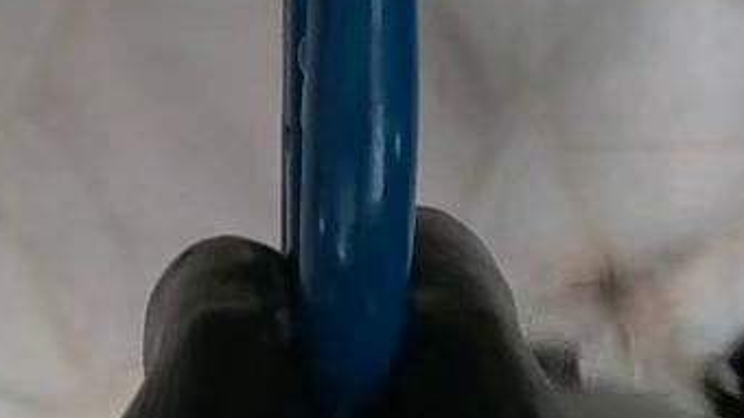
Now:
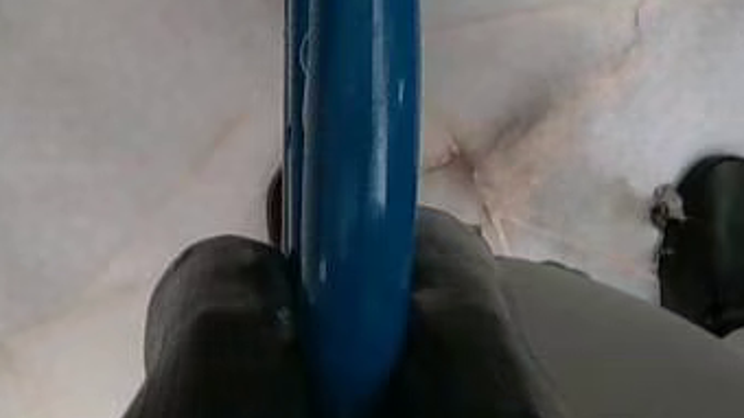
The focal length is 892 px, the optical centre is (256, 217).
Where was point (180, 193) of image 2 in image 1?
hidden
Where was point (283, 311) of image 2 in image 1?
on the gripper
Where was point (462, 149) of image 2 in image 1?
[614, 272]
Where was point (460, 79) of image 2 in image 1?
[621, 203]
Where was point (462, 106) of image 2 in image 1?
[619, 229]
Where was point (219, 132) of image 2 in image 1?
hidden
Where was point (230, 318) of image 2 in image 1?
on the gripper
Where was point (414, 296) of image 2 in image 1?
on the gripper
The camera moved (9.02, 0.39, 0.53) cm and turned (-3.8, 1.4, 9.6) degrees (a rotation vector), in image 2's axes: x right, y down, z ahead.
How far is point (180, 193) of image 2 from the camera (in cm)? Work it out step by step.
Match in image 1: hidden, so can't triangulate
Estimated depth ≈ 63.5 cm
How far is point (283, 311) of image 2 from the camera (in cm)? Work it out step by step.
Match in image 1: it moves with the camera, so can't triangulate
Estimated depth ≈ 7.4 cm
